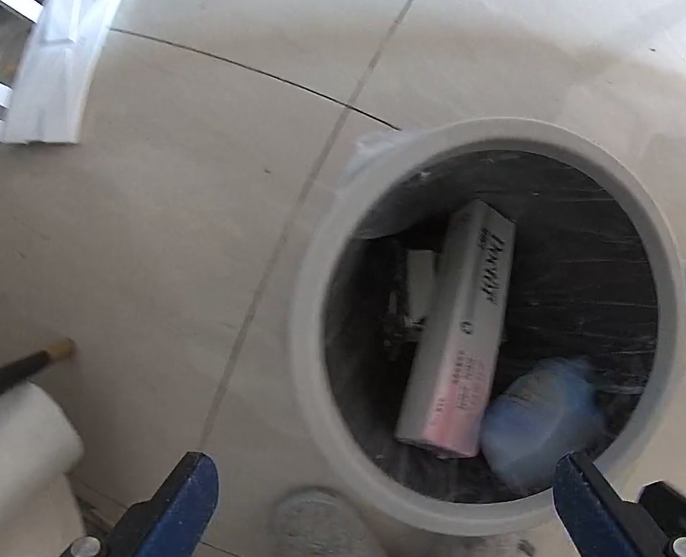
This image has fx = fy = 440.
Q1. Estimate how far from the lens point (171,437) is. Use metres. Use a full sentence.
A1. Point (171,437) sits 0.490 metres from the camera.

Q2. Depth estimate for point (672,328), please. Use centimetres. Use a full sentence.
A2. The distance between the lens and point (672,328) is 22.3 centimetres.

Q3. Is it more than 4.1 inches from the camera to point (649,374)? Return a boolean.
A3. True

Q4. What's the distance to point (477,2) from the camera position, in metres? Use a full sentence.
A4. Measured from the camera, point (477,2) is 0.454 metres away.

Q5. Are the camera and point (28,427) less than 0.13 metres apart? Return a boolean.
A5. False

